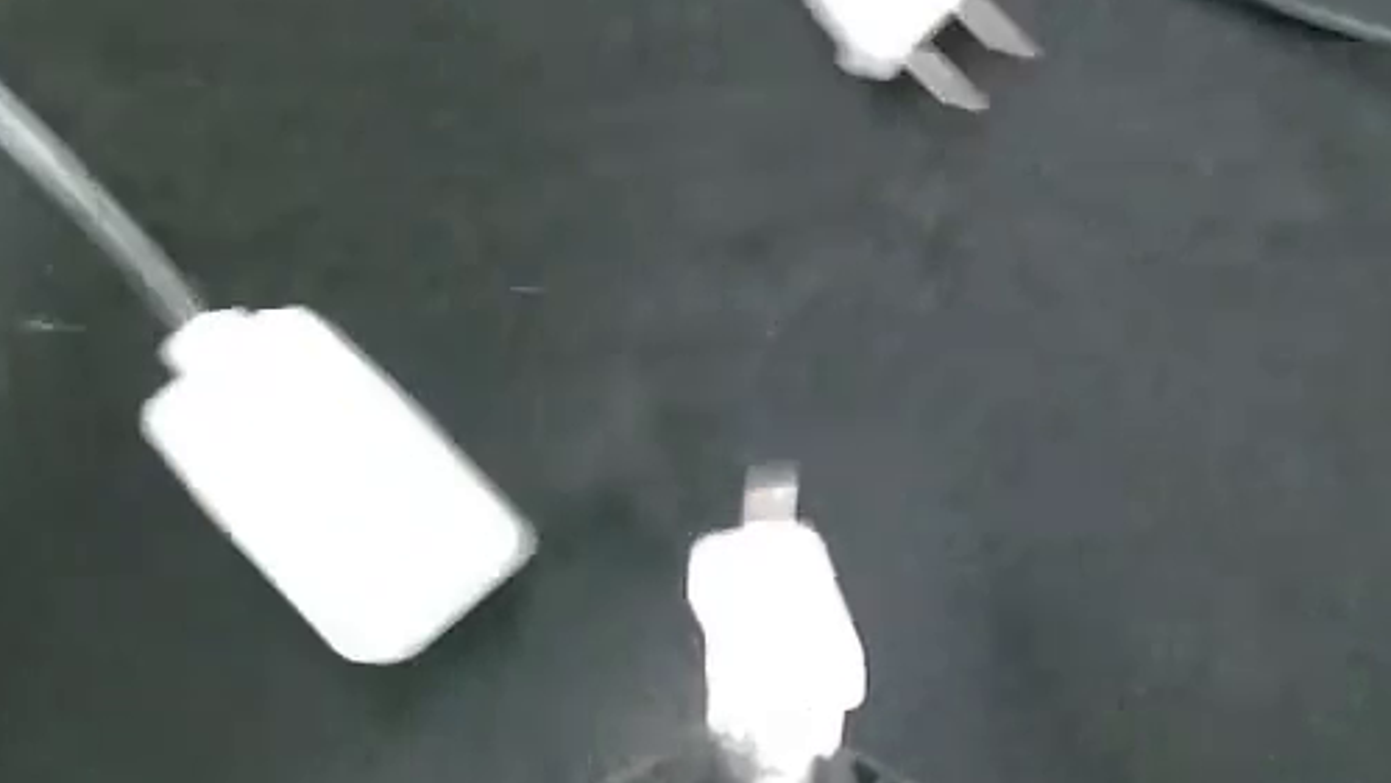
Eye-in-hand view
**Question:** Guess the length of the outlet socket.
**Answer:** 0.058 m

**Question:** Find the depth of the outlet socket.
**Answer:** 0.193 m

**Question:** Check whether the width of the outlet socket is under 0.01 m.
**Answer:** No

